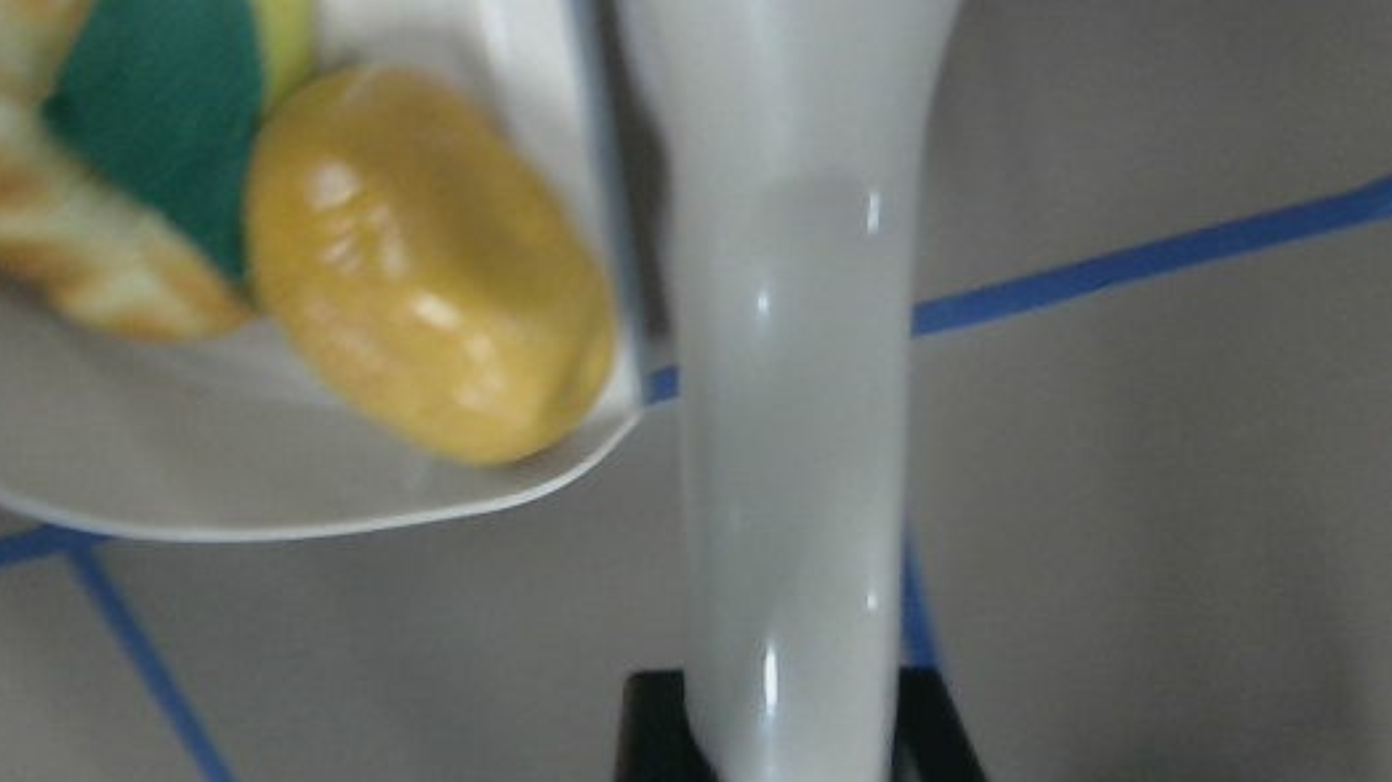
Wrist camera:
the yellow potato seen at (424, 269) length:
4.2 inches.
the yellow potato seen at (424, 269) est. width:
2.8 inches.
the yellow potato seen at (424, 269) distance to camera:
11.3 inches.
